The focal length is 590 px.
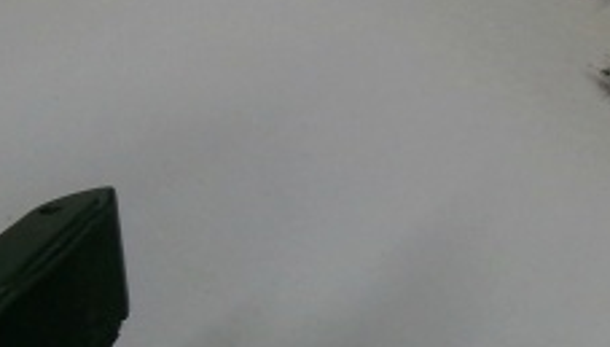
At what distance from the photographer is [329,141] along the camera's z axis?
0.170 metres

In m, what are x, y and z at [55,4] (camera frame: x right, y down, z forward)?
(-0.083, -0.057, 0.198)

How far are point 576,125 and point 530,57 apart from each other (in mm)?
33

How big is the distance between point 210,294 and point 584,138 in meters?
0.126

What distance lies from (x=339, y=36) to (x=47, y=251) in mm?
148

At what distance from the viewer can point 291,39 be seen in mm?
198

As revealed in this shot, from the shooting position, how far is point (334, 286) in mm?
141

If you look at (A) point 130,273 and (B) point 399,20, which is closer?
(A) point 130,273

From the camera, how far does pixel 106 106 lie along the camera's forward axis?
171 mm

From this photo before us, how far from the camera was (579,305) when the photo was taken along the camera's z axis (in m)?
0.143

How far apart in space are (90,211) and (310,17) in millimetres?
143

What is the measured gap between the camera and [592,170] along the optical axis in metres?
0.173

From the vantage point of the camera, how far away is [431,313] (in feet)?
0.454

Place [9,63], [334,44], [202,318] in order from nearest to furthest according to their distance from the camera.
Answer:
[202,318] → [9,63] → [334,44]

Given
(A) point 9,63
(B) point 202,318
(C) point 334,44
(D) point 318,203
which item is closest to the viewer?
(B) point 202,318

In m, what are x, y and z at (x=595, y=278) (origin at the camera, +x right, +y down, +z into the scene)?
(0.076, 0.027, 0.149)

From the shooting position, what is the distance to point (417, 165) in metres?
0.167

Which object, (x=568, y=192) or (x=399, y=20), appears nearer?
(x=568, y=192)

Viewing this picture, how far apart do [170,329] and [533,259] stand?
0.304 ft

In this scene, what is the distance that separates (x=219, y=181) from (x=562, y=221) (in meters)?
0.095

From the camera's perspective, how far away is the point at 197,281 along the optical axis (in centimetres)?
13.9

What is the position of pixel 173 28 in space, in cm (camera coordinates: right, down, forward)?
(-4.3, -4.8, 19.6)

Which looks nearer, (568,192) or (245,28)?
(568,192)
